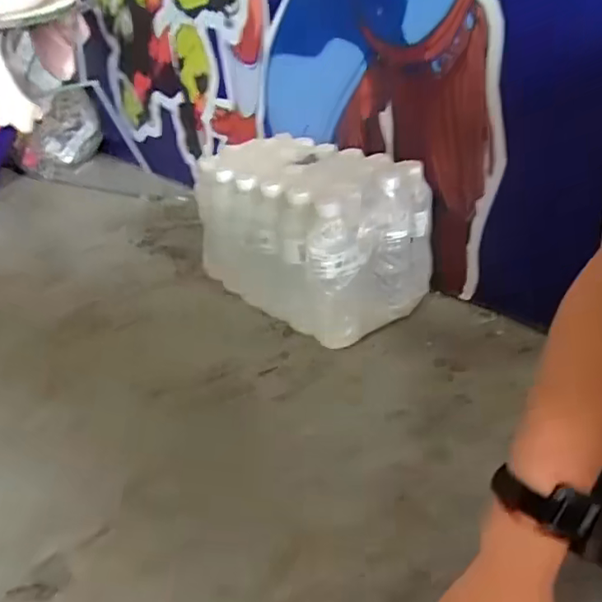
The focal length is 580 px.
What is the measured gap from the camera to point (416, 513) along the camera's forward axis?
57.7cm

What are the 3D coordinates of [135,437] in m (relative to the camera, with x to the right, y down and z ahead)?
(-0.202, 0.167, 0.710)

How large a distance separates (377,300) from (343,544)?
1.235 ft

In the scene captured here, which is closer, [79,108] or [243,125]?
[243,125]

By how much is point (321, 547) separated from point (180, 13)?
119.6 cm

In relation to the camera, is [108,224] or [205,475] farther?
[108,224]

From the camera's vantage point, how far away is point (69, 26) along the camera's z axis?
1.500 metres

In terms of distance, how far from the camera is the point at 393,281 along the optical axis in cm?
84.8

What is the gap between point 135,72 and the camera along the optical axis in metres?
1.566

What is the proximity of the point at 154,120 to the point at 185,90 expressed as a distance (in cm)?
22.8

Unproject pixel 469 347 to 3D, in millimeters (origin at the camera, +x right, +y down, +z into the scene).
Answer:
(237, 65, 803)

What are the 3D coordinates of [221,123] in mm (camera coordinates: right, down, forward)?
(-174, -389, 1269)

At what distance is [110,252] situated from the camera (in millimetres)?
1153

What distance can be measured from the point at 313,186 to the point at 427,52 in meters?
0.235

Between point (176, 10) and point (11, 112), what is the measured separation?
45.4 cm

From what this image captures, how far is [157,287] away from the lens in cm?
105.3

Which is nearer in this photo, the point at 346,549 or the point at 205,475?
the point at 346,549

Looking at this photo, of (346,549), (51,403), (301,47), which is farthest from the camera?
(301,47)

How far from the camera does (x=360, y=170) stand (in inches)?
32.82

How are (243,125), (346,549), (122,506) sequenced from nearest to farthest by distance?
(346,549), (122,506), (243,125)

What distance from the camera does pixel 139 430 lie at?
0.720 m

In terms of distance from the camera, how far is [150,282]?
1.066 metres

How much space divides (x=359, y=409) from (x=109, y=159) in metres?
1.500
